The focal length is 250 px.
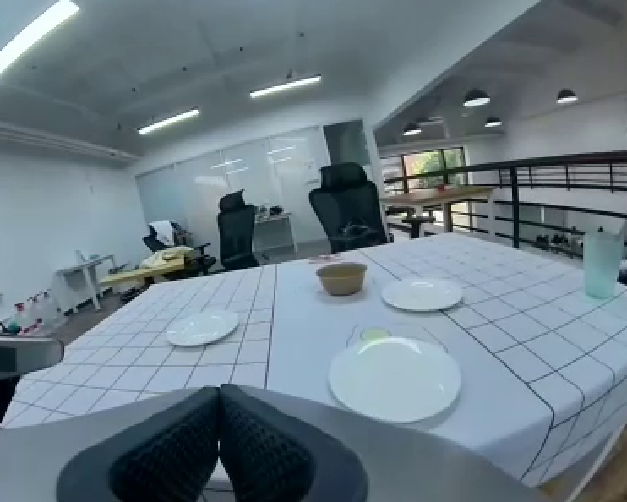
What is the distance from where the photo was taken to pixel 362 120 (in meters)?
5.348

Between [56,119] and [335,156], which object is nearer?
[56,119]

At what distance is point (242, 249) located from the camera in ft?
7.262

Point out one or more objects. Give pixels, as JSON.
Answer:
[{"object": "brown bowl", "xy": [343, 276]}]

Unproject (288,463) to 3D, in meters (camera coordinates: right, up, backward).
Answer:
(-0.003, -0.066, -0.067)

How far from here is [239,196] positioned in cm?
221.7

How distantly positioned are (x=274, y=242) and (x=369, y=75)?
12.790 feet

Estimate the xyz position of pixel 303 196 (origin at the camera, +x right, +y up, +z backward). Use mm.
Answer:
(-187, 1141, -5465)

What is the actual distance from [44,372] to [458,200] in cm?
314.4

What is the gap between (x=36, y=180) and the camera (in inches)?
88.98

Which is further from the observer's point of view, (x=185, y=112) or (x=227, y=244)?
(x=185, y=112)

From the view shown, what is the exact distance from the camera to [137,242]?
15.294 ft

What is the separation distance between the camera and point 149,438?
55mm

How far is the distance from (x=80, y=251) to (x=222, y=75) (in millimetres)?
4230

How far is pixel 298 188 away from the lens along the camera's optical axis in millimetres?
5426

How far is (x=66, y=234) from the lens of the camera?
9.093 feet

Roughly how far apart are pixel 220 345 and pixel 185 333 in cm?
10.8

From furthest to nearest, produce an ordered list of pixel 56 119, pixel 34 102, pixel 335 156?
1. pixel 335 156
2. pixel 56 119
3. pixel 34 102
